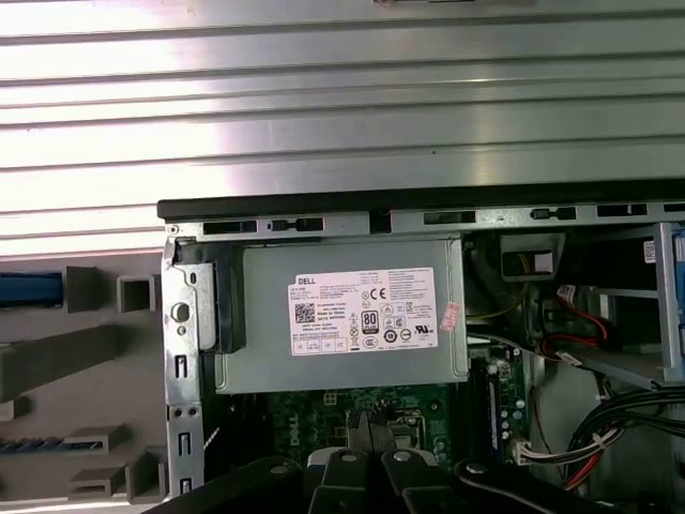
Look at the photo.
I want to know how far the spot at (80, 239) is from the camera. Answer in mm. The depth is 377 mm.
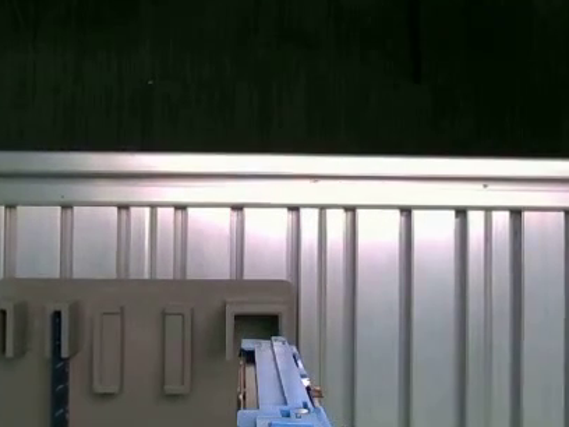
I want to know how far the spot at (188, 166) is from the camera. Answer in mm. The depth is 383 mm.
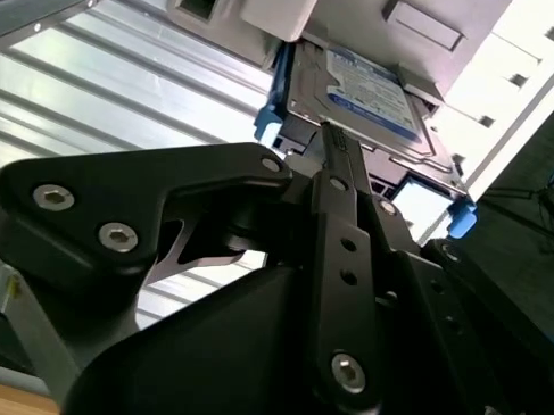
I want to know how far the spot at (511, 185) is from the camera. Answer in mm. The depth is 1306 mm.
